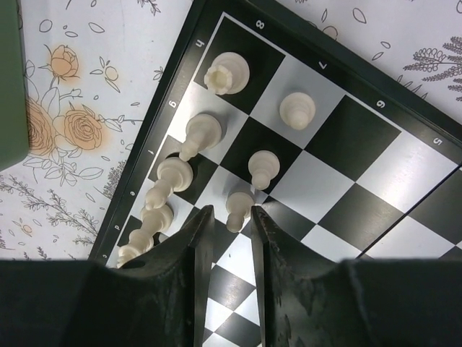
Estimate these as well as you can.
[request] xyz of the white pawn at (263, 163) relative to the camera, in inches, axes x right, y down, z forward.
[reply] (0.6, -0.3, 5.4)
